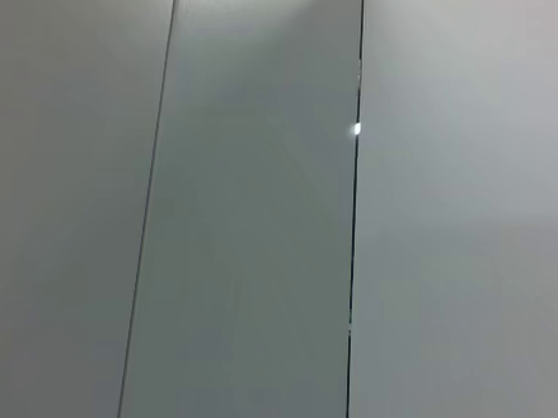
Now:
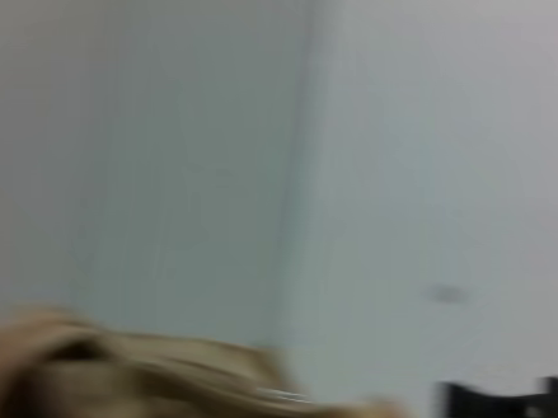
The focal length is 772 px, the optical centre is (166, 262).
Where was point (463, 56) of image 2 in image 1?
out of view
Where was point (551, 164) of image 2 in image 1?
out of view
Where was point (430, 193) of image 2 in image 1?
out of view
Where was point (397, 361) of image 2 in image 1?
out of view
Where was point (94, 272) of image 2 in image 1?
out of view
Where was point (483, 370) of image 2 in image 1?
out of view
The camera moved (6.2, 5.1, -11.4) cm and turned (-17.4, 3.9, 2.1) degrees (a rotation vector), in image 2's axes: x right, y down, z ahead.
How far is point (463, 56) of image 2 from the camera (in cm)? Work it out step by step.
In image 1: out of view, so can't triangulate
Estimated depth: about 86.9 cm
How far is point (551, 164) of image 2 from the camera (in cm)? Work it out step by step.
In image 1: out of view, so can't triangulate
Estimated depth: about 82.0 cm
